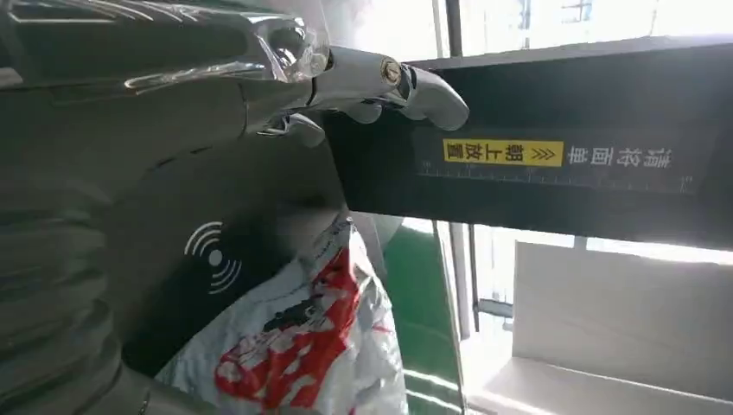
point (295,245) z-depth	38.0 cm
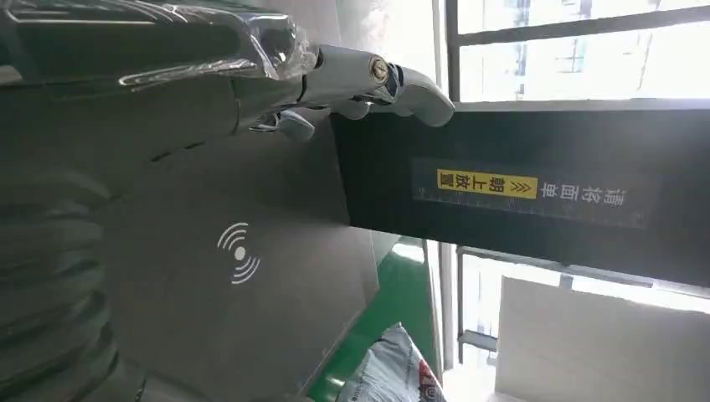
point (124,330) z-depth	23.3 cm
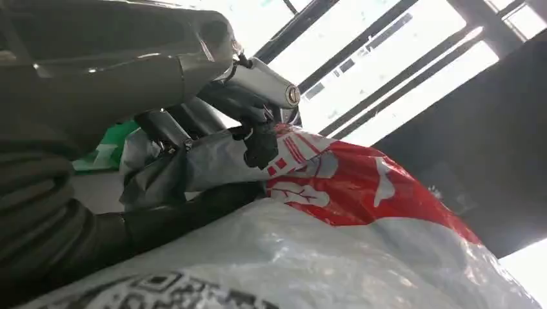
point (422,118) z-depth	29.0 cm
